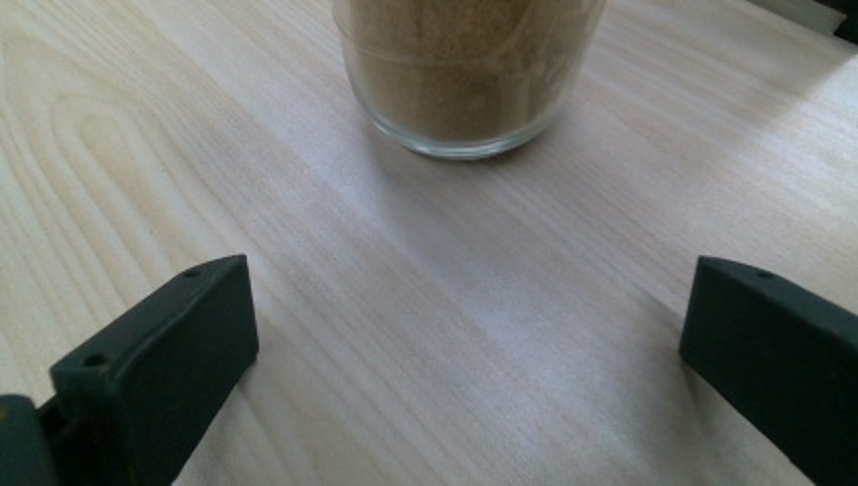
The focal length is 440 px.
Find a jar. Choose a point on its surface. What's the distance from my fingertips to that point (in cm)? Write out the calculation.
Where the fingertips would meet: pixel (463, 268), depth ≈ 11.2 cm
Jar: pixel (462, 65), depth ≈ 6.3 cm
Ahead = object depth - fingertip depth = 6.3 - 11.2 = -4.9 cm
Right of the fingertips ≈ -0.4 cm
Down from the fingertips ≈ -3.2 cm
Straight-line distance = sqrt(ahead^2 + right^2 + down^2) = sqrt((-4.9)^2 + (-0.4)^2 + (-3.2)^2) = 5.9 cm
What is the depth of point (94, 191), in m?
0.087
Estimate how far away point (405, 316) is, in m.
0.076
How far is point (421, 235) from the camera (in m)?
0.083
